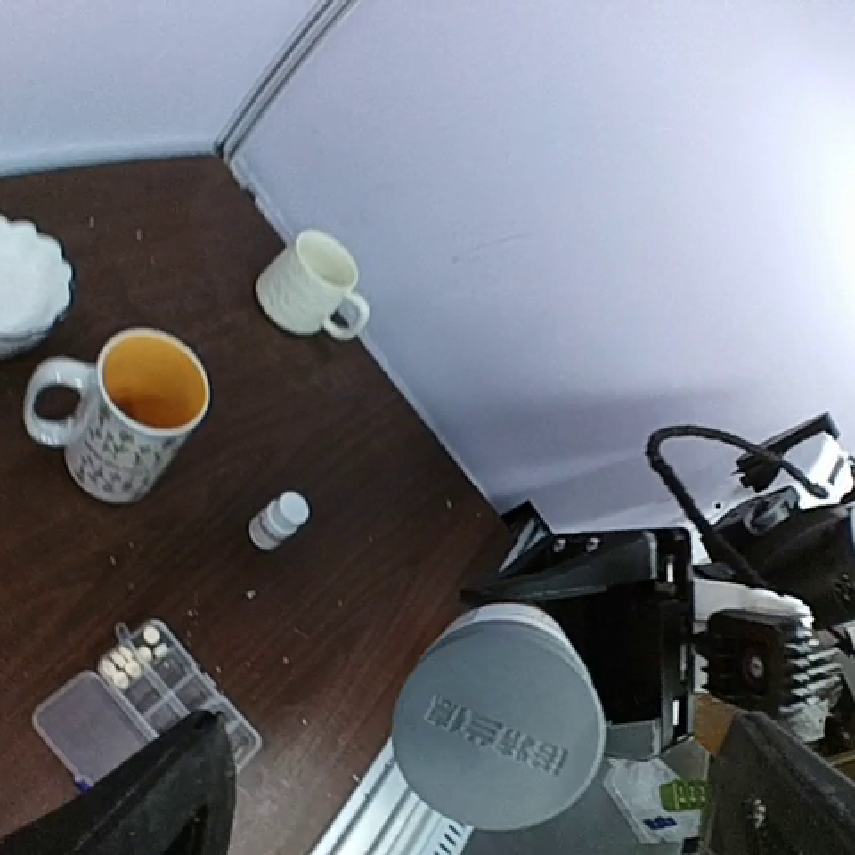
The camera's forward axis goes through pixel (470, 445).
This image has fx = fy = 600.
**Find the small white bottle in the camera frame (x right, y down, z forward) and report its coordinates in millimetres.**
[-156, 56, 487]

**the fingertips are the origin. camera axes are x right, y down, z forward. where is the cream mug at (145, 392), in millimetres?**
[-263, -95, 338]

